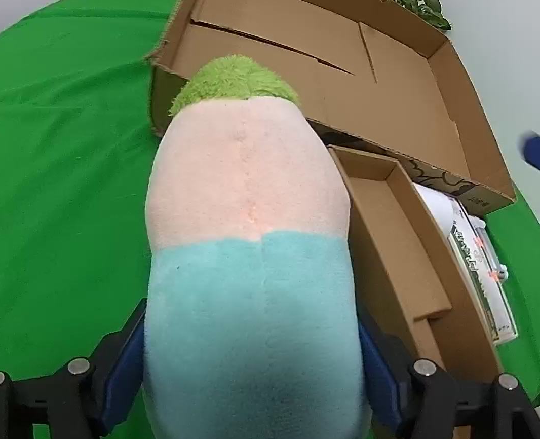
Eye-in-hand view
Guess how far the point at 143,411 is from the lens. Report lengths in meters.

0.120

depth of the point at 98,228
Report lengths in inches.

6.9

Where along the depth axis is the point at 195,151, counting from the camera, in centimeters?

10.0

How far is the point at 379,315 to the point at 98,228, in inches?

7.0

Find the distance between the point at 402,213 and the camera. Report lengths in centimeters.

23.8

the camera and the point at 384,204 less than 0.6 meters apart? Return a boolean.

True

